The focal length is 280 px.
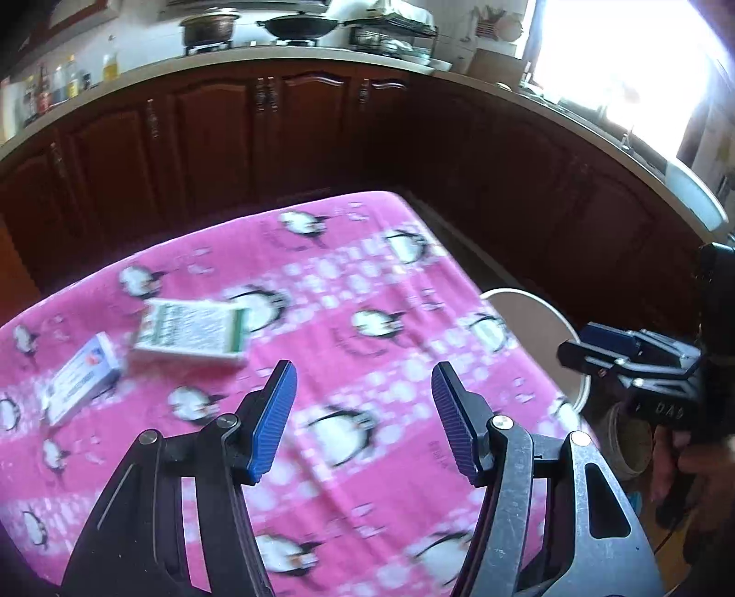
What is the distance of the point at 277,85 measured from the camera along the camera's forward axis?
0.779 meters

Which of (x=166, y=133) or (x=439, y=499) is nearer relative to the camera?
(x=439, y=499)

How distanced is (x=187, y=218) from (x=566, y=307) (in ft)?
5.237

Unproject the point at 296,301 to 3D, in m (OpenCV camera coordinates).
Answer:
(-0.067, 0.000, 0.280)

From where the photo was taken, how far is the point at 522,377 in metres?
0.258

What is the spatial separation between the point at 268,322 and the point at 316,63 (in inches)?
41.55

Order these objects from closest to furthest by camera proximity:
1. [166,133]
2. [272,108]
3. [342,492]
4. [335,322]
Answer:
[342,492]
[335,322]
[166,133]
[272,108]

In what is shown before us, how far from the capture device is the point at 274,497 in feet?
0.535

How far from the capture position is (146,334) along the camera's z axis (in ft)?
0.633

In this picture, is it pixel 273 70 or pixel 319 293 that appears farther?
pixel 273 70

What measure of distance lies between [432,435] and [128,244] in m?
1.239

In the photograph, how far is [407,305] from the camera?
301 mm

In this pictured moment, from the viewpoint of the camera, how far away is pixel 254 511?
0.152 meters

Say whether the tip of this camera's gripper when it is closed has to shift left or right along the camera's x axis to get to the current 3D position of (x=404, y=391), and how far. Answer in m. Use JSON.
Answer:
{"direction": "right", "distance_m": 0.036}

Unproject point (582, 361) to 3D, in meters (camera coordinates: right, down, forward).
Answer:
(0.151, 0.042, 0.149)

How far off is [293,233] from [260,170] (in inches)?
36.13

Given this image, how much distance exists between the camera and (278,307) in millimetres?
272

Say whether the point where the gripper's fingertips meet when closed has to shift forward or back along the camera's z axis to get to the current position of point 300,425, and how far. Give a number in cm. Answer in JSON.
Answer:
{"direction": "forward", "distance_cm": 7.4}

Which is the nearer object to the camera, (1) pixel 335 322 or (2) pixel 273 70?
(1) pixel 335 322

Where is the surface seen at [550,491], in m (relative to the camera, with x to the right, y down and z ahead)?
(0.056, 0.058, 0.057)

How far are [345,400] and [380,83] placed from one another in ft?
4.214

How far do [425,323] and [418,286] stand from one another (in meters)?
0.051

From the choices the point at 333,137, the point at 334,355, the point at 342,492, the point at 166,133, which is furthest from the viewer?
the point at 333,137

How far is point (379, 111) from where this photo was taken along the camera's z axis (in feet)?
3.592

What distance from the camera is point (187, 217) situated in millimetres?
955

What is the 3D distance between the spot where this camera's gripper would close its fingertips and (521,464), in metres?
0.086

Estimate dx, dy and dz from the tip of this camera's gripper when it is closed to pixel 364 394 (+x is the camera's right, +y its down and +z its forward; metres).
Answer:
(0.000, 0.045, 0.101)
